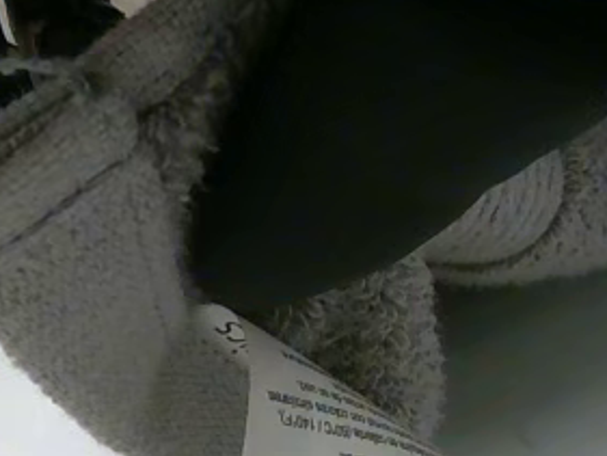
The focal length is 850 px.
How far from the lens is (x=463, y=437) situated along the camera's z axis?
229 mm

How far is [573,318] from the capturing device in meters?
0.247

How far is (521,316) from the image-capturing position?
0.852ft

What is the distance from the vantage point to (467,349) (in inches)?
10.23

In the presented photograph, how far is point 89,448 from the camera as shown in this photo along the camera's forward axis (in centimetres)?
32.3

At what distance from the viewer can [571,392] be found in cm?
22.4
